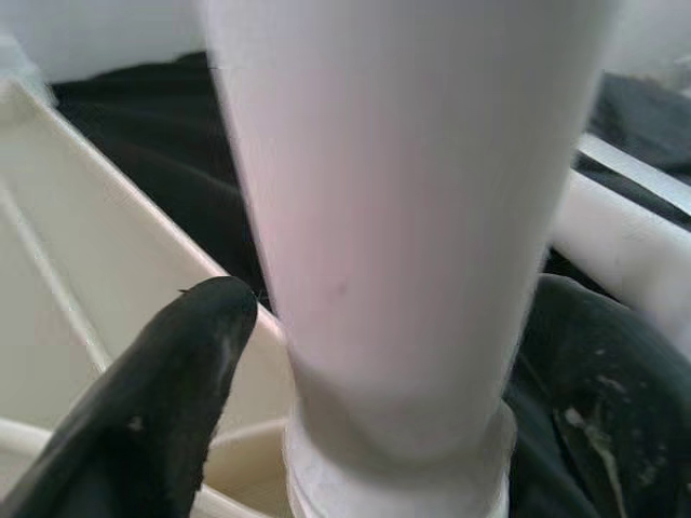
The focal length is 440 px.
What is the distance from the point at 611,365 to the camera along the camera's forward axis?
0.213ft

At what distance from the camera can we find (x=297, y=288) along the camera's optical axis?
6.3 centimetres

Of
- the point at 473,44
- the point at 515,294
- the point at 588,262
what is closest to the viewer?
the point at 473,44

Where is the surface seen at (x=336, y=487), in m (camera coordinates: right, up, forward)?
(-0.002, -0.043, 0.081)

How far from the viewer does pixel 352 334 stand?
0.207ft

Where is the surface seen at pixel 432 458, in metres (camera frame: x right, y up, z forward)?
(0.015, -0.035, 0.074)

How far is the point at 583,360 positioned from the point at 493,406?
2.1 centimetres

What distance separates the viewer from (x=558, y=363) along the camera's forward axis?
0.07 meters

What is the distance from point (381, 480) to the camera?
7.6 cm

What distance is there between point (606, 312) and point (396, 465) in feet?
0.14

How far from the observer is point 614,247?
6.43 inches

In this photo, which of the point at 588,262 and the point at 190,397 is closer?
the point at 190,397

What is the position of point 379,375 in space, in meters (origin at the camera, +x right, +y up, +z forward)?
(0.005, -0.018, 0.067)

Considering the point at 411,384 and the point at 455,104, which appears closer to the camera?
the point at 455,104

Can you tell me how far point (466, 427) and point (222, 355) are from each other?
1.72 inches

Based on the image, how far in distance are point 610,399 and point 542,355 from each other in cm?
1.4

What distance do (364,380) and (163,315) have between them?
0.04 meters

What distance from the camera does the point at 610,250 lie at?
0.540 feet

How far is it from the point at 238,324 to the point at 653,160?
9.67 inches

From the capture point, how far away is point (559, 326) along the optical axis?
0.07 meters

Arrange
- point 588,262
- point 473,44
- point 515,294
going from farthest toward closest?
point 588,262
point 515,294
point 473,44

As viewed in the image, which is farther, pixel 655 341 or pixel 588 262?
pixel 588 262

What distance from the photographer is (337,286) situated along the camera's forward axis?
59 millimetres
